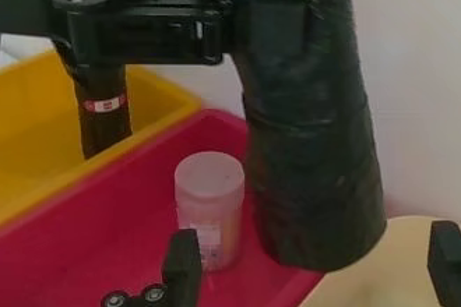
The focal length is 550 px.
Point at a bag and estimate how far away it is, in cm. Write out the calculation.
Position in the image: (298, 106)
Edge pixels: (240, 80), (356, 53)
Size in the image = √((356 - 240)² + (80 - 53)²) = 119 px
Actual size ≈ 4.2 cm
Distance = focal length · actual size / size in the image = 550 · 4.2 / 119 = 19.4 cm
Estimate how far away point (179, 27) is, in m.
0.173
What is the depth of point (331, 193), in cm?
20.7
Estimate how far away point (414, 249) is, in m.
0.385
